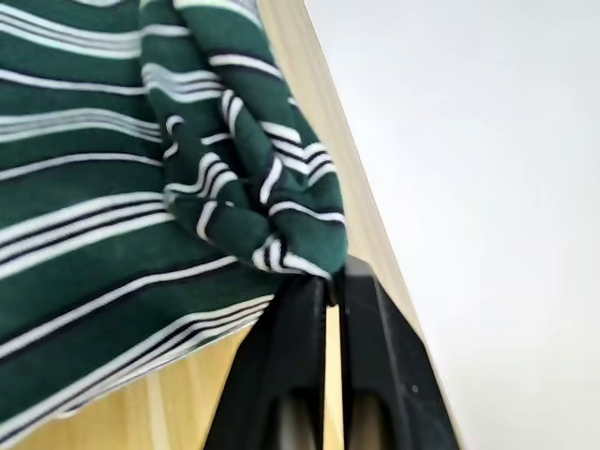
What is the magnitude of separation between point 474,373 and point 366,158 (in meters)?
0.502

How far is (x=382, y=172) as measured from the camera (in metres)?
0.636

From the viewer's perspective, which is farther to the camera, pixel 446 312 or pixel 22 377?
pixel 446 312

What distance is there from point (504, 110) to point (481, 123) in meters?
0.043

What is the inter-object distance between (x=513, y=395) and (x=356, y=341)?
67.2 centimetres

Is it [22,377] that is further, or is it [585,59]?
[585,59]

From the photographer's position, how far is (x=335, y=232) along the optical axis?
0.082m

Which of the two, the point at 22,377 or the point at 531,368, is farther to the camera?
the point at 531,368

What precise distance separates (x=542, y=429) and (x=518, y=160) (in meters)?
0.508

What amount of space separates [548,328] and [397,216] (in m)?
0.340

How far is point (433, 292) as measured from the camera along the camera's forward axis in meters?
0.596

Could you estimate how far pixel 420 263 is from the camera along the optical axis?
1.989 feet

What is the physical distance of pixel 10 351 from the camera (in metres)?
0.096

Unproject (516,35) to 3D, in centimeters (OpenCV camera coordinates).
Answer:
(38.5, -38.4, 51.7)

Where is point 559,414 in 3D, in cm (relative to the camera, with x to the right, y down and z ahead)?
(46.4, 31.7, 51.3)

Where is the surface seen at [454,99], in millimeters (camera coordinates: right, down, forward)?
(291, -285, 567)

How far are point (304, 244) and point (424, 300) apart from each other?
0.596 metres

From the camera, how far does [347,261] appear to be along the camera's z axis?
0.080 metres

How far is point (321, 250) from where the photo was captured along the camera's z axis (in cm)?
7.8

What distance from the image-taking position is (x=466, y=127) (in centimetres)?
56.0

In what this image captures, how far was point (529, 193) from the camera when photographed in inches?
20.56
